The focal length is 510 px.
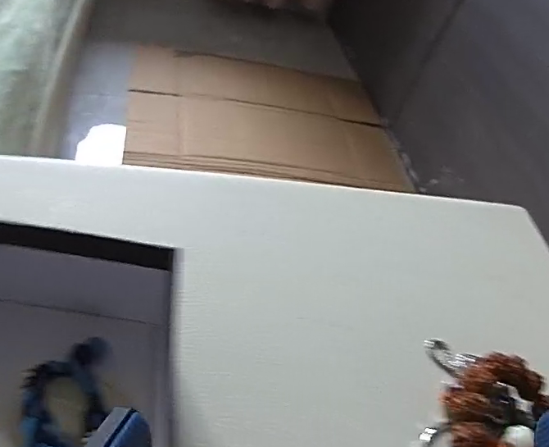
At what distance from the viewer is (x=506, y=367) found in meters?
0.26

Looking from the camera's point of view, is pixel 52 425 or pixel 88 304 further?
pixel 88 304

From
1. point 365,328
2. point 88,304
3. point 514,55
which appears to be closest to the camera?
point 88,304

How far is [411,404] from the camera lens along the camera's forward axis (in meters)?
0.26

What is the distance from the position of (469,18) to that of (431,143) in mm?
316

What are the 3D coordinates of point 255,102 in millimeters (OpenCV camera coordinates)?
(-53, -307, 1258)

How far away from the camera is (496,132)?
0.94m

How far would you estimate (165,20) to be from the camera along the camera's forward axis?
143.9cm

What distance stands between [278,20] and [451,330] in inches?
61.94

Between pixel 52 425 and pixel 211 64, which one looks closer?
pixel 52 425

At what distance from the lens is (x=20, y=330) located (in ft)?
0.71

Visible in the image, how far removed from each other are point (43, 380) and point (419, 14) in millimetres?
1289

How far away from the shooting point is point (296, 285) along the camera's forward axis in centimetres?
29.3

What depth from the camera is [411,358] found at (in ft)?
0.92

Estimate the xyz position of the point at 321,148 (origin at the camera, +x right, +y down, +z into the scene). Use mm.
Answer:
(111, -181, 1201)

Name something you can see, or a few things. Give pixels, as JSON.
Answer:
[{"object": "blue braided bracelet", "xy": [40, 421]}]

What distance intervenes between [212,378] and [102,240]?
87 mm

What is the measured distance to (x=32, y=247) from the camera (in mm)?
199
